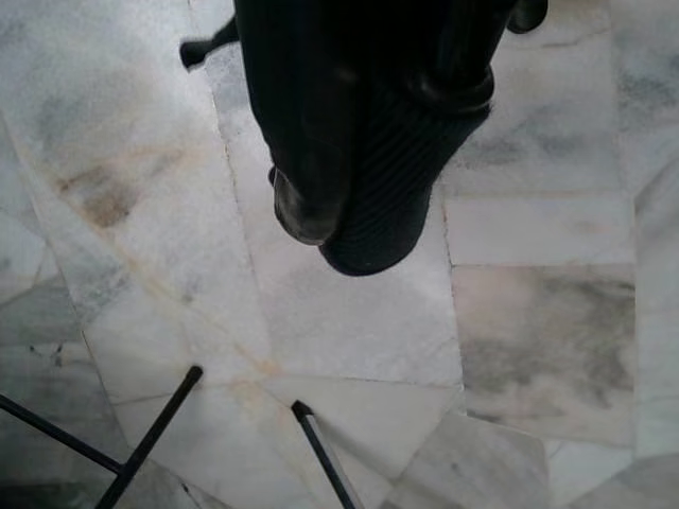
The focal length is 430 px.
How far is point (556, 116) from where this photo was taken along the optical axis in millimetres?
676

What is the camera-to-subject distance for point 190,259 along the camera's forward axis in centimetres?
65.5

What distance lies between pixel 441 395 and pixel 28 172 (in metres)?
0.727

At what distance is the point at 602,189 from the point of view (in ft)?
2.210

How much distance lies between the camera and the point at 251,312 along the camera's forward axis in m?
0.664

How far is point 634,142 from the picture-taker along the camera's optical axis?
2.229 feet

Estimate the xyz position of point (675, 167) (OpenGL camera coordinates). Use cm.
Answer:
(53.8, 13.3, -68.5)

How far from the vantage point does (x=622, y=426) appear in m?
0.666

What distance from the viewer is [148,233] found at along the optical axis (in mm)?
653

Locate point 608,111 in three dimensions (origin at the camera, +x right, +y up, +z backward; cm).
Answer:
(42.7, 21.9, -67.9)

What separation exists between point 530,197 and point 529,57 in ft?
0.743

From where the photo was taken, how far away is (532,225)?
2.191 ft

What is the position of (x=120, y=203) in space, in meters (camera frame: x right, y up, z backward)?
(-0.335, 0.071, -0.652)

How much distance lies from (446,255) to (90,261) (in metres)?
0.548

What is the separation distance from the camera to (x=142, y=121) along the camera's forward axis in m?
0.658

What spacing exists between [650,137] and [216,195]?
2.265ft

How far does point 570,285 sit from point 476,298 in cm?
14.8

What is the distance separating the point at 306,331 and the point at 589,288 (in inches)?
17.64
